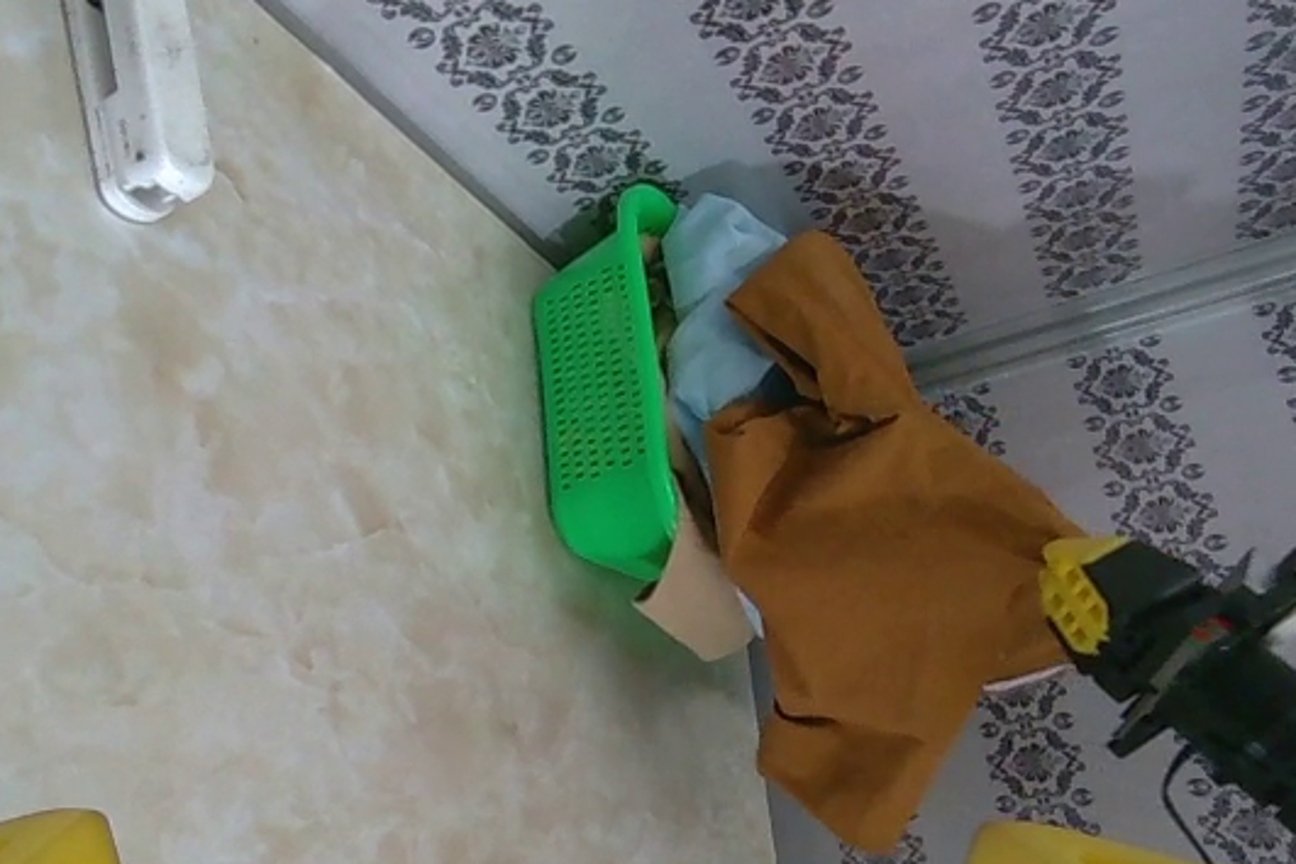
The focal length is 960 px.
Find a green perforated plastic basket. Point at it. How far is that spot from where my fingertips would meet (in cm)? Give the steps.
Where the fingertips would meet: pixel (541, 863), depth ~ 9.4 cm
Green perforated plastic basket: pixel (599, 408), depth ~ 57.9 cm
Ahead = object depth - fingertip depth = 57.9 - 9.4 = 48.5 cm
Right of the fingertips ~ 3.9 cm
Down from the fingertips ~ -9.7 cm
Straight-line distance = sqrt(ahead**2 + right**2 + down**2) = sqrt(48.5**2 + 3.9**2 + (-9.7)**2) = 49.6 cm
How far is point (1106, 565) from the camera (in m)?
0.47
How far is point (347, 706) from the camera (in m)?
0.42
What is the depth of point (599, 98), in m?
0.58
